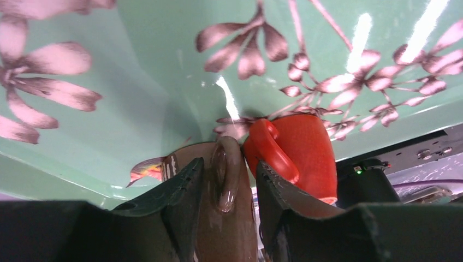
Which side of the frame, left or right, would you cut away to lose the glossy brown mug @ 224,218 while keeping the orange-red mug @ 306,153? Answer: Left.
With left and right reversed by mistake, which of the orange-red mug @ 306,153 or the glossy brown mug @ 224,218 would be picked as 'the one on the right'? Answer: The glossy brown mug.
Cutting away the image from the bottom up, is the glossy brown mug @ 224,218 gone before the orange-red mug @ 306,153? Answer: Yes.
